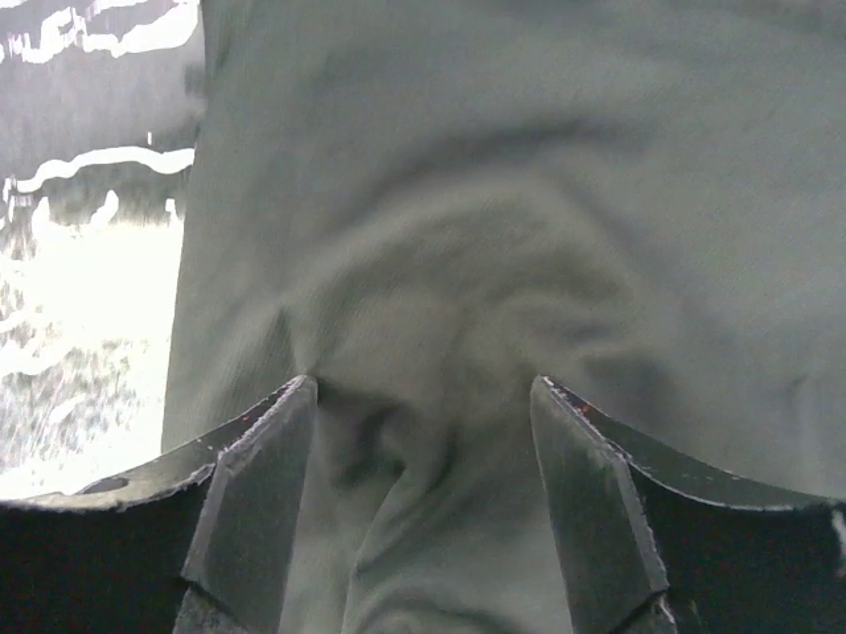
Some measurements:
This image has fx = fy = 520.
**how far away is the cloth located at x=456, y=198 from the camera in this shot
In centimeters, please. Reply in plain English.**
The range from the camera to the cloth located at x=456, y=198 is 17.0 centimeters.

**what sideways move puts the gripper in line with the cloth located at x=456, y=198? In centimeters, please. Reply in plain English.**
The sideways correction needed to align the end effector with the cloth located at x=456, y=198 is 1.1 centimeters to the right.

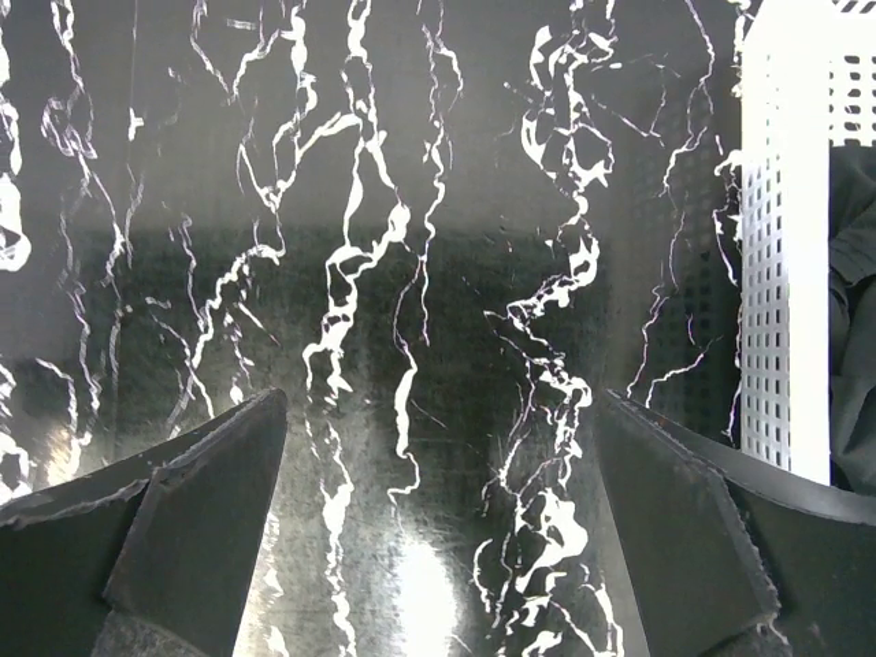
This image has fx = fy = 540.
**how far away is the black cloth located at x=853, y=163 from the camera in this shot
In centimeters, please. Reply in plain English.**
The range from the camera to the black cloth located at x=853, y=163 is 29.6 centimeters.

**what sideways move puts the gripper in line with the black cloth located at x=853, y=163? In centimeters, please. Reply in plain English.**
The sideways correction needed to align the end effector with the black cloth located at x=853, y=163 is 23.1 centimeters to the right.

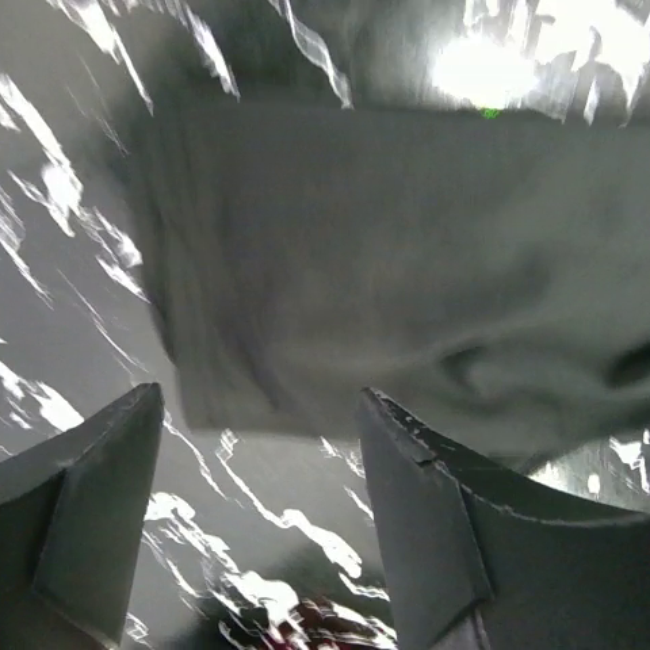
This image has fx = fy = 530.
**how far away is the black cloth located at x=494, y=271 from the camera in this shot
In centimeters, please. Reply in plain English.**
The range from the camera to the black cloth located at x=494, y=271 is 19.2 centimeters.

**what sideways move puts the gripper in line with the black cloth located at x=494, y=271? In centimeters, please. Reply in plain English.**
The sideways correction needed to align the end effector with the black cloth located at x=494, y=271 is 8.5 centimeters to the right.

